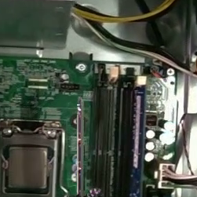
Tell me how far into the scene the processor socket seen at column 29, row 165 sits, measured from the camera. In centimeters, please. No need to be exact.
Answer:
24cm
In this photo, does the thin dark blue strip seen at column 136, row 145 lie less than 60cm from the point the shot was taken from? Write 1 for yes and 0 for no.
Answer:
1
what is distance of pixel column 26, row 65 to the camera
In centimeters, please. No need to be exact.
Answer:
25cm
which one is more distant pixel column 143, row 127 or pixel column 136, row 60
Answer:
pixel column 136, row 60
